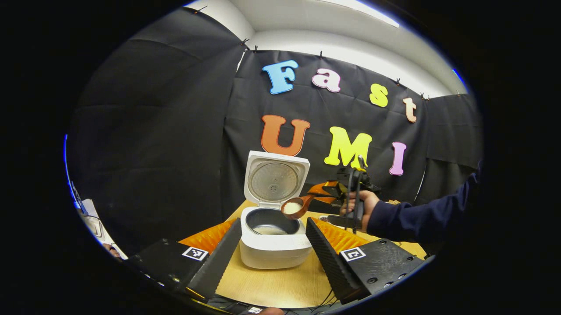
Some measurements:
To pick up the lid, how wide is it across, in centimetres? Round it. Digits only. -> 22
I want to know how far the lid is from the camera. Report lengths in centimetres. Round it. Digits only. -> 49
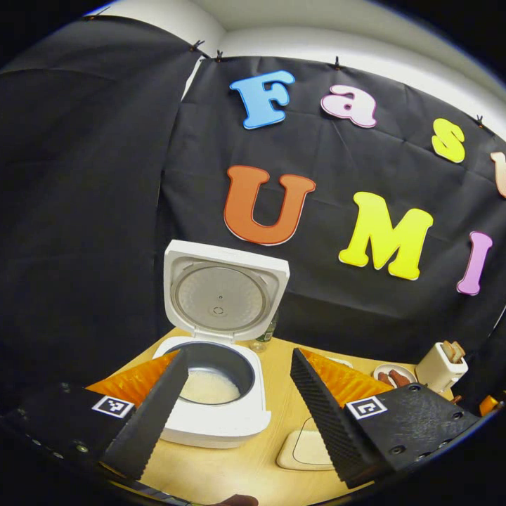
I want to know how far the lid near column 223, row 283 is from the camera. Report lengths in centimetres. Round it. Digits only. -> 40
